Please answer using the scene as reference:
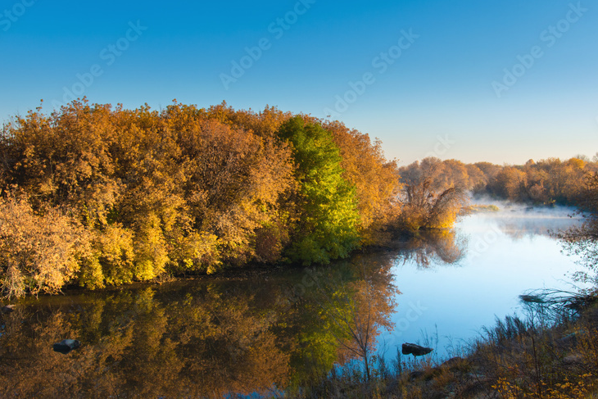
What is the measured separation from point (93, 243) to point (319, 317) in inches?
470

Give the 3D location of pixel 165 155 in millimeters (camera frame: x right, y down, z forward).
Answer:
(-7540, -2502, 22592)

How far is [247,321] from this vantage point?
16233mm

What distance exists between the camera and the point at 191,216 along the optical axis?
23.5m

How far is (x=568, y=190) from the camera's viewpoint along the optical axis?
171 ft

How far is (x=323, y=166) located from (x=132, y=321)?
674 inches

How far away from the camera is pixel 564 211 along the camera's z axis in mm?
55381

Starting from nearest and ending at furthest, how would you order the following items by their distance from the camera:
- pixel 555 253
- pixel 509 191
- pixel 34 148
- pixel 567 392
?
pixel 567 392, pixel 34 148, pixel 555 253, pixel 509 191

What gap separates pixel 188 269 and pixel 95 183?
8.15m

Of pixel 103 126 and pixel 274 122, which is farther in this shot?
pixel 274 122

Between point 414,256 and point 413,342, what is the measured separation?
18695mm

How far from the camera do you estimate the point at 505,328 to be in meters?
11.9

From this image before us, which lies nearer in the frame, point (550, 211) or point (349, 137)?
point (349, 137)

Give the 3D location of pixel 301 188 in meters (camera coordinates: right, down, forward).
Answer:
(0.24, -0.77, 28.92)

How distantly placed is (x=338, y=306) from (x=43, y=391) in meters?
11.7

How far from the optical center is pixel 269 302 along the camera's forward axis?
62.7 ft

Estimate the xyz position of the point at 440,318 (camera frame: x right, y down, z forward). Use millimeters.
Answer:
(5855, 4917, 15848)

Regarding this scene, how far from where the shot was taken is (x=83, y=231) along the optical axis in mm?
19019

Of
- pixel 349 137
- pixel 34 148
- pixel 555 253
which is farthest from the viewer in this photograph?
pixel 349 137

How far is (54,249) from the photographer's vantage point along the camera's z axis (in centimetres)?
1762

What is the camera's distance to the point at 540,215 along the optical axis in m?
56.5

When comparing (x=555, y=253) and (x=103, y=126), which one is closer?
(x=103, y=126)

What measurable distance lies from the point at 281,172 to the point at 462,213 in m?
28.1
